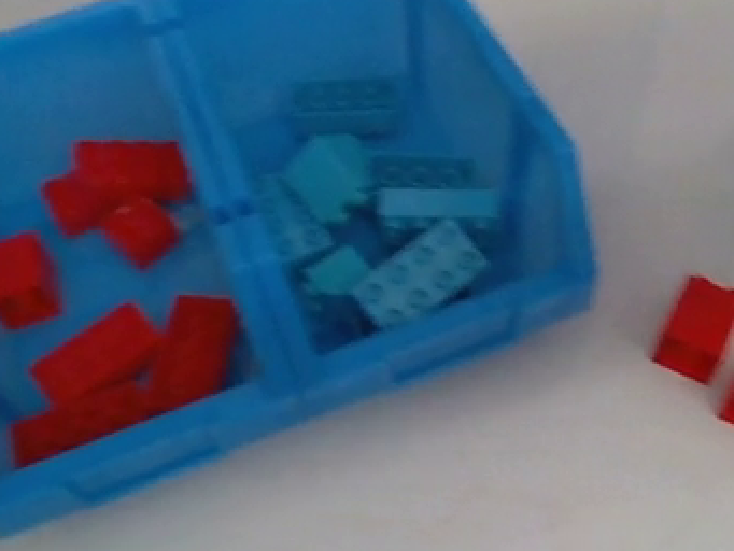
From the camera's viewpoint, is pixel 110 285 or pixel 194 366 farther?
pixel 110 285

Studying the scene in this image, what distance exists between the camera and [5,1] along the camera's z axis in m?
0.56

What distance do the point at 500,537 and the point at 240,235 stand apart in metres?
0.18

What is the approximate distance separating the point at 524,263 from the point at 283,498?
6.85 inches

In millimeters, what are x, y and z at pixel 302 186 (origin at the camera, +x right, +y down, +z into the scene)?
(-36, -50, 474)

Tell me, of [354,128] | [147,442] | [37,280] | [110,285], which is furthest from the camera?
[354,128]

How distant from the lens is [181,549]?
40.3cm

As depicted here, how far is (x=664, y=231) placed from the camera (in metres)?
0.48

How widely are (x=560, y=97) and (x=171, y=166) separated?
24.9 cm

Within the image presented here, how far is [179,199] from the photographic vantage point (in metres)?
0.51

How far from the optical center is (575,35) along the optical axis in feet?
1.88

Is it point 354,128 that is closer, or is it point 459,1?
point 459,1

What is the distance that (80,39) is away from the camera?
1.508ft

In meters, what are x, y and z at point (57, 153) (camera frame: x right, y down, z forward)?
(-0.186, -0.073, 0.512)

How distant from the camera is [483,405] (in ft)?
1.41

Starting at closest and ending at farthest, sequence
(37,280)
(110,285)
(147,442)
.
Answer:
1. (147,442)
2. (37,280)
3. (110,285)

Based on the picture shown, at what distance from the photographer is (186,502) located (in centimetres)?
41.6

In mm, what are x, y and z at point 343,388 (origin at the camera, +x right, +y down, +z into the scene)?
(-11, 52, 393)

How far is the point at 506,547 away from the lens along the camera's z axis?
38.9 centimetres

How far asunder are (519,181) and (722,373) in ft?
0.47

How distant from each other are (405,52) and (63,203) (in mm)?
227
